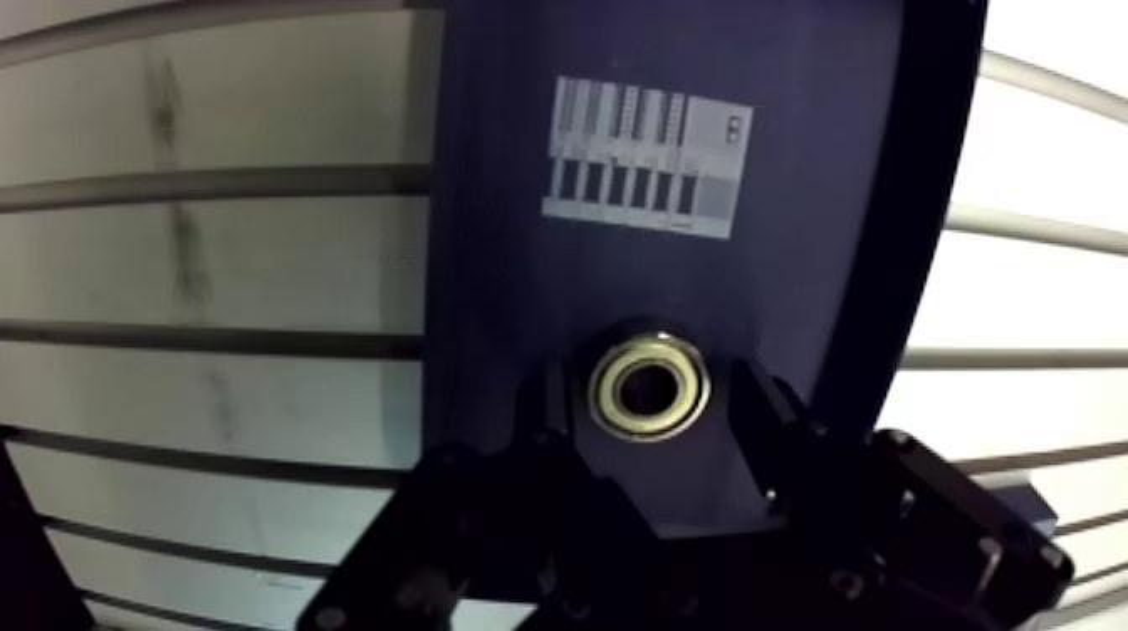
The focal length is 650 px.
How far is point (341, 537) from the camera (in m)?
0.219
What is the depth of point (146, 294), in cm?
17.7
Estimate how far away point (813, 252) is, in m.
0.167
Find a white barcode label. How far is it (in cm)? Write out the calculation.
Position in the image: (648, 145)
Edges: (638, 226), (656, 89)
Apparent size = √((656 − 638)² + (226 − 89)²) = 138 px
Actual size ≈ 3.6 cm
Distance from the camera = focal length × actual size ÷ apparent size = 650 × 3.6 ÷ 138 = 17.0 cm
